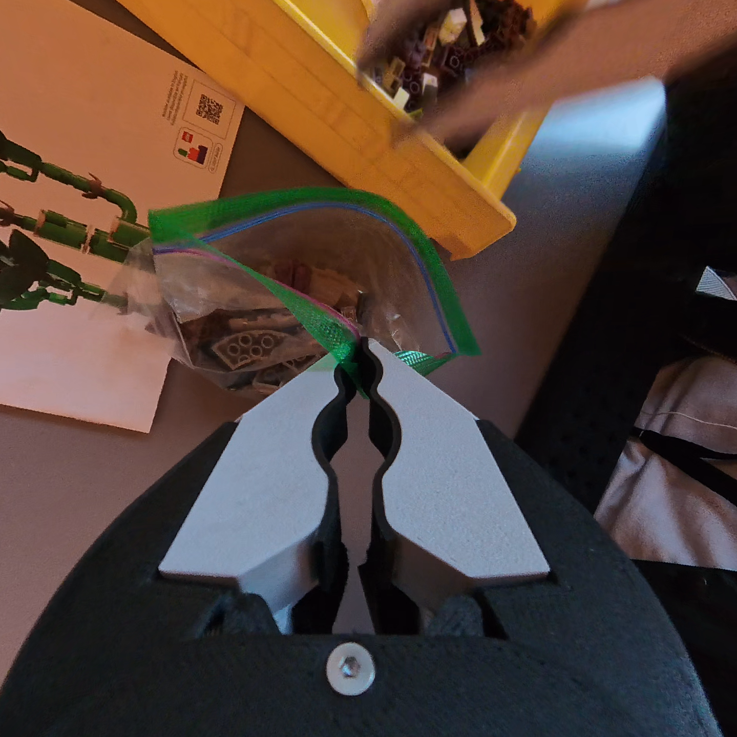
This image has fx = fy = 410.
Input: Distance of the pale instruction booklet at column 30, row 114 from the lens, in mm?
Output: approx. 199 millimetres
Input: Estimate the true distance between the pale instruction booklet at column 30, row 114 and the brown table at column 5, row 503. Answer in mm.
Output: approx. 190 millimetres
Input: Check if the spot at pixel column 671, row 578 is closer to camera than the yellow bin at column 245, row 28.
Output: no
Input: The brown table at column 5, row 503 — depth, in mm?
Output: approx. 203 millimetres
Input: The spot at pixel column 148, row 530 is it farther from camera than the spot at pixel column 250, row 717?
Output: yes
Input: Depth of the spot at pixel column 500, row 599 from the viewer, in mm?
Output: approx. 60 millimetres
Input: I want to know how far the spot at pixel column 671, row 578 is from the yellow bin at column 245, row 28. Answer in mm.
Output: approx. 397 millimetres
